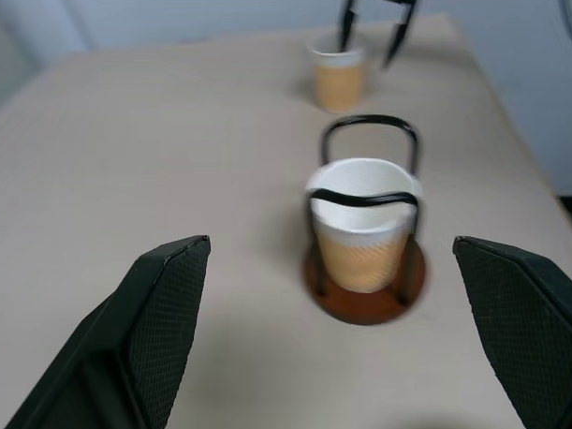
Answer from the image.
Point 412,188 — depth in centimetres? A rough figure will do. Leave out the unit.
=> 24
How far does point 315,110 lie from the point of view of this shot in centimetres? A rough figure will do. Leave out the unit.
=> 47
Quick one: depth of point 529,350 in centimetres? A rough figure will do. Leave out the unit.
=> 7
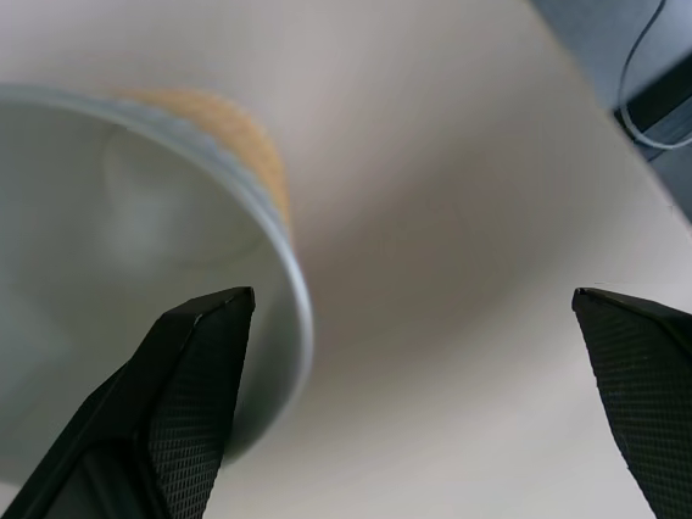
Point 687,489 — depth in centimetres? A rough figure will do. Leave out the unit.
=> 6
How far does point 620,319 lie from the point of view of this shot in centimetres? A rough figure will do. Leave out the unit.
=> 8
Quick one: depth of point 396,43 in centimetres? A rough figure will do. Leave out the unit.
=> 18
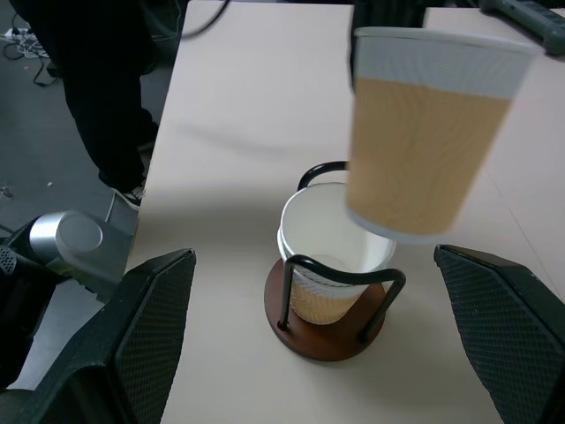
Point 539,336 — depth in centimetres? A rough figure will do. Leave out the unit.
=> 6
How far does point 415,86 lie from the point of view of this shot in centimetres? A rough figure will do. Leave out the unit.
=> 14
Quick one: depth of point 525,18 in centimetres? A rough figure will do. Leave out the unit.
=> 66
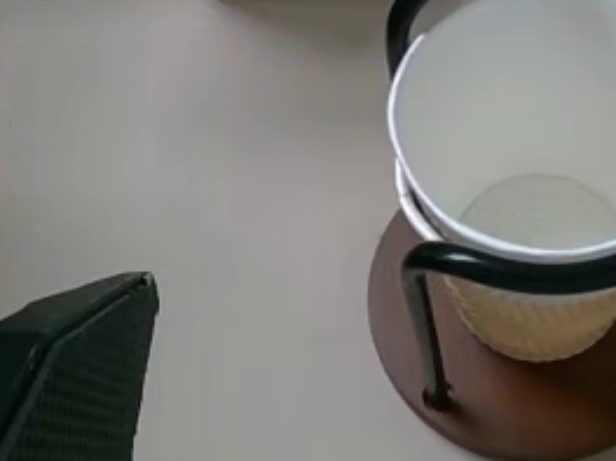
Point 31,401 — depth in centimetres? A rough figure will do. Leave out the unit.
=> 7
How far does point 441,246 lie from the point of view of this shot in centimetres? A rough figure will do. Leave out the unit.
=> 19
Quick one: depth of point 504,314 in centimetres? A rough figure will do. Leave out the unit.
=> 24
